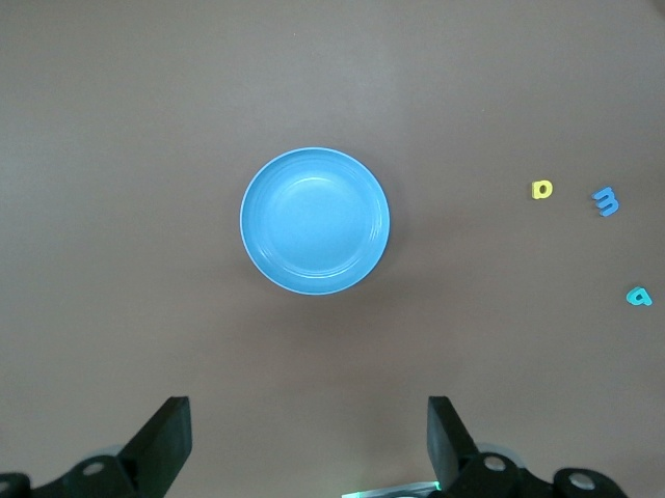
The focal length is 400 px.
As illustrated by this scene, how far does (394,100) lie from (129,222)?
1.291 feet

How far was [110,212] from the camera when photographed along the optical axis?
21.60 inches

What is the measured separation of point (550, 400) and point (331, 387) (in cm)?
33.7

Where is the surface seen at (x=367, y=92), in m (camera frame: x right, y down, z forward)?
(0.040, -0.206, 0.515)

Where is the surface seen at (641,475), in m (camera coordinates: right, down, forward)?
(0.493, 0.359, 0.646)

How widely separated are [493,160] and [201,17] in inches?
16.30

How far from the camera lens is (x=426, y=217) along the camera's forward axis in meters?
0.55

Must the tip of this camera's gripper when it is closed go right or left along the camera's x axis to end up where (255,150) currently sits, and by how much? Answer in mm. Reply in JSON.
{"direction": "left", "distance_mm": 96}

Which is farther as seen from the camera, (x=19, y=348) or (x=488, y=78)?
(x=19, y=348)

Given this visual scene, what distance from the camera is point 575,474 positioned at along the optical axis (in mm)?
98

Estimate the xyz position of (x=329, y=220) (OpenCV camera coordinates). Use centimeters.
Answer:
(-0.8, -4.5, 54.6)

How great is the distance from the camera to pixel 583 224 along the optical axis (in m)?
0.55

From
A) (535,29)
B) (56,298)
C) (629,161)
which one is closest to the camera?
(535,29)

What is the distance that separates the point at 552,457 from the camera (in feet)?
2.10

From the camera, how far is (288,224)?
547 millimetres

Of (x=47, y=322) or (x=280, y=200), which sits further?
(x=47, y=322)

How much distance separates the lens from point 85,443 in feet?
2.08

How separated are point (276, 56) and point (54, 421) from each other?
64.0 centimetres

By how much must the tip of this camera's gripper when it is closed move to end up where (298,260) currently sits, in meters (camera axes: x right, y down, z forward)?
(-0.041, -0.052, 0.393)

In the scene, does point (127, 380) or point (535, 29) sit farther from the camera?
point (127, 380)

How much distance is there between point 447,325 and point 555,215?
21.4cm

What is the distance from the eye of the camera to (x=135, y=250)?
0.56m

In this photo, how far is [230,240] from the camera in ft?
1.83

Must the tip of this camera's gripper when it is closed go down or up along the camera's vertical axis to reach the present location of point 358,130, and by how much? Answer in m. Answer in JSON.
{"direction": "up", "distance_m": 0.223}

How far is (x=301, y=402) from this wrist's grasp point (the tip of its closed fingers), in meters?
0.48

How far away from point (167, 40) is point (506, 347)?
0.62 m

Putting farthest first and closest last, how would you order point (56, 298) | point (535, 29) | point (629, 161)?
point (56, 298)
point (629, 161)
point (535, 29)
